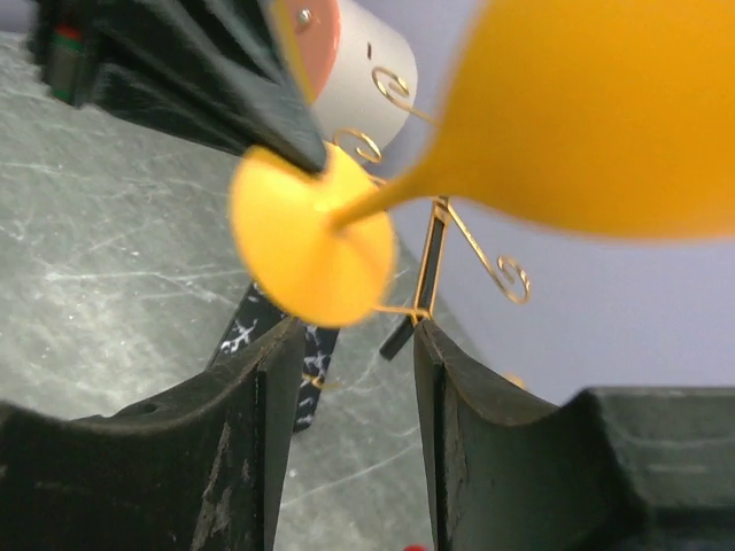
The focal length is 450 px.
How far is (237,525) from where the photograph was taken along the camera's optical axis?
86 millimetres

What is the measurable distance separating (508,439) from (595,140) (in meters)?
0.049

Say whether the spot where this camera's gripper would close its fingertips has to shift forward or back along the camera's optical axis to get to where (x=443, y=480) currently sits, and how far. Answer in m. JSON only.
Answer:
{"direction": "back", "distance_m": 0.046}

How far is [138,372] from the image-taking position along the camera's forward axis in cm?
45.3

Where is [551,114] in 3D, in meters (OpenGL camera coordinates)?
(0.030, 0.027, -0.077)

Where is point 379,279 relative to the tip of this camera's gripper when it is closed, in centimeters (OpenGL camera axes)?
(0.4, 1.4, -3.3)

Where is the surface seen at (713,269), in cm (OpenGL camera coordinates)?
(48.1, 0.4, -63.6)

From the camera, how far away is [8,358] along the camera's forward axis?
1.274ft

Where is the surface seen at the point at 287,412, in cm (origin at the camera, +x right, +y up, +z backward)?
(-2.6, -4.2, -13.4)

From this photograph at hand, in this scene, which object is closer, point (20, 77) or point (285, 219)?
point (285, 219)

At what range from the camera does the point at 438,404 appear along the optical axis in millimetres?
110

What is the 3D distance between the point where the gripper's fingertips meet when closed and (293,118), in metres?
0.077

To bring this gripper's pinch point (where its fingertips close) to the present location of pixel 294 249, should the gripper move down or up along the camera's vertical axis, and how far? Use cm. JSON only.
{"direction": "up", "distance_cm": 2.5}

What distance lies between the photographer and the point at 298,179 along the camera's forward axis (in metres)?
0.162

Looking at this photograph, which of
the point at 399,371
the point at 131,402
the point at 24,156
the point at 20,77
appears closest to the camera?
the point at 131,402

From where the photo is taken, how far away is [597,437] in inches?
1.53

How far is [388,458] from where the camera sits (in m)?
0.617

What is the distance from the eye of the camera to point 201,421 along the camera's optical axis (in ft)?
0.232

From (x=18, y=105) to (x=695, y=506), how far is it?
0.665m

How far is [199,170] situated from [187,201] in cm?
6.3

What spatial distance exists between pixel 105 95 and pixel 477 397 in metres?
0.158

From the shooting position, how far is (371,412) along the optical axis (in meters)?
0.634

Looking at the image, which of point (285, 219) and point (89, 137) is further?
point (89, 137)

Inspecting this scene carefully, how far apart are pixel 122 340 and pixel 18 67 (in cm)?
35.4

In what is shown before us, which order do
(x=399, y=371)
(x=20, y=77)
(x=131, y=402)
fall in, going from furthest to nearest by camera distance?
(x=399, y=371), (x=20, y=77), (x=131, y=402)

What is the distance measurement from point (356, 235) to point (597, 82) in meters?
0.115

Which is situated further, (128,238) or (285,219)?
(128,238)
